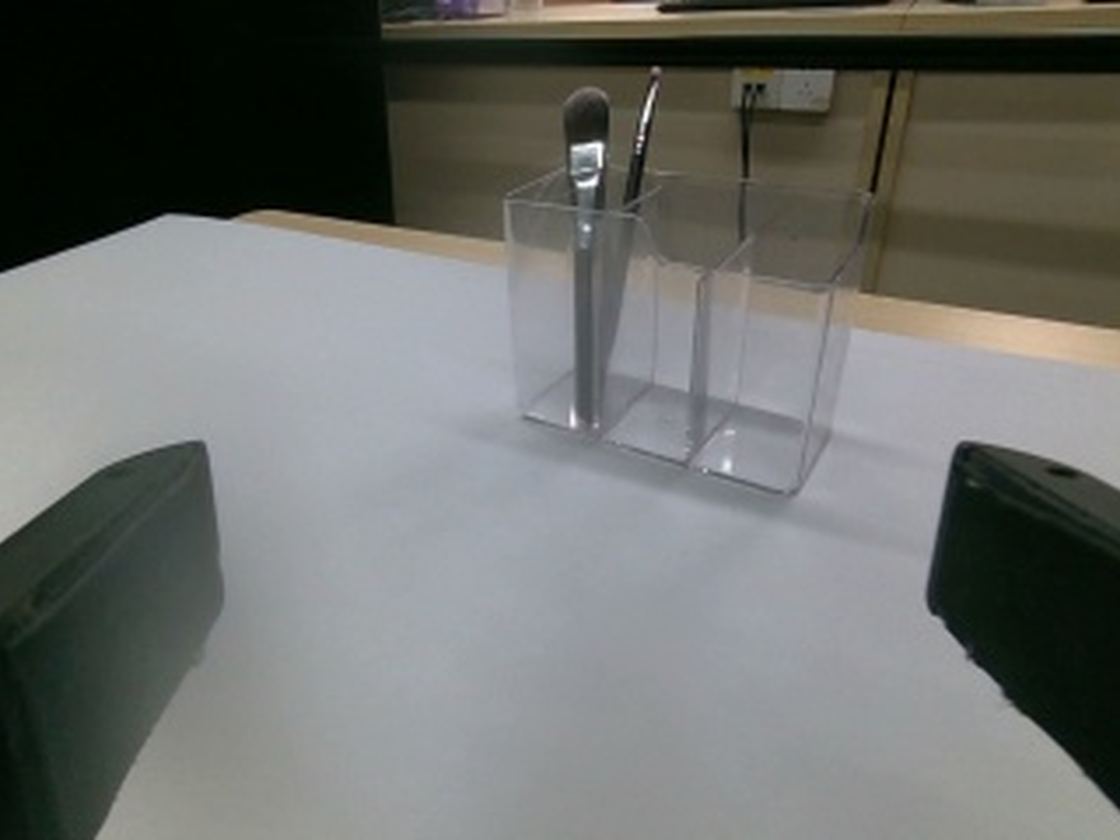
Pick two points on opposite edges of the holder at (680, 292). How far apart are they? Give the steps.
Real span ≈ 11.5 cm
Edges: (661, 458), (690, 176)
Apparent span = √((690 − 661)² + (458 − 176)²) = 283 px
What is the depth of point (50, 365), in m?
0.42
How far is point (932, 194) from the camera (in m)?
1.31
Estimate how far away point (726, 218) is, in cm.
30.6
